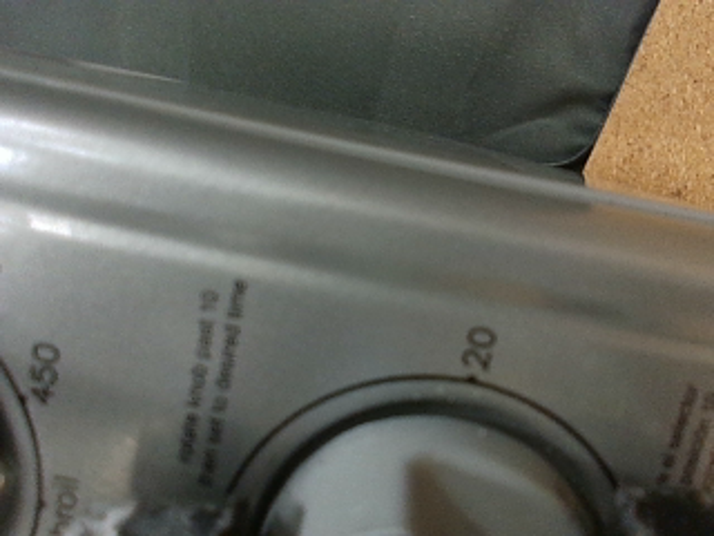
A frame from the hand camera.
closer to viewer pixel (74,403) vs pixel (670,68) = Pixel (74,403)
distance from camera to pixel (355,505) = 59 millimeters
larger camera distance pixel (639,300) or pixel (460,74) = Pixel (460,74)
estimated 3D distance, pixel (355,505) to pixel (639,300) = 32 millimeters
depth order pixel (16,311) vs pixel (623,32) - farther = Pixel (623,32)
